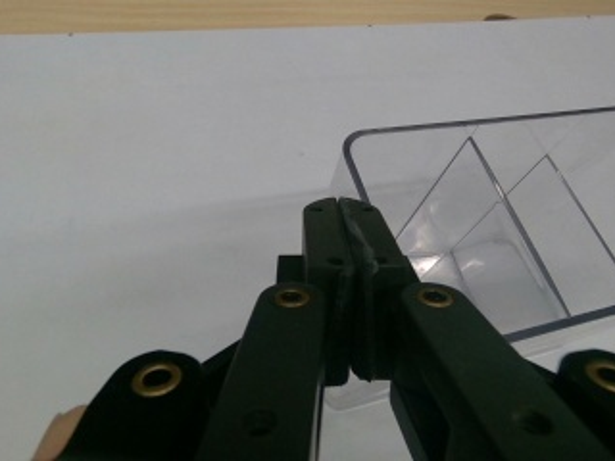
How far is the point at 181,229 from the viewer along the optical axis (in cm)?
20.3

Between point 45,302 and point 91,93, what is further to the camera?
point 91,93

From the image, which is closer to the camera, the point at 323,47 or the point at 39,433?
the point at 39,433

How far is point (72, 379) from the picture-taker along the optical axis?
0.16 m

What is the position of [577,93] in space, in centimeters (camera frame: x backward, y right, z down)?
(-30.3, 19.9, -10.1)

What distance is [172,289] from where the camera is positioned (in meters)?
0.19

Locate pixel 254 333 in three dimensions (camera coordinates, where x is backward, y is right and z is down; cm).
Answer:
(-6.7, -0.8, 1.6)

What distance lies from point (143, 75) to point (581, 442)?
266 mm

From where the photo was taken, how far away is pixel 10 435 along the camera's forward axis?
15.2 centimetres

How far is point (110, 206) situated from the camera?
0.20 metres

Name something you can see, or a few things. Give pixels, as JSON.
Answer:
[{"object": "box", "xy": [516, 210]}]

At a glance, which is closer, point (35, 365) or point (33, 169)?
point (35, 365)

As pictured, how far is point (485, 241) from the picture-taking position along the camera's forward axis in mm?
227

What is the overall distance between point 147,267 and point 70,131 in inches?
3.64

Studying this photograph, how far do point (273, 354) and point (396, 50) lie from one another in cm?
28.3

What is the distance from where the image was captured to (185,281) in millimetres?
191

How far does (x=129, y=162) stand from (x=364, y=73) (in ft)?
0.52

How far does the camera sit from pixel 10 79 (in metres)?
0.23
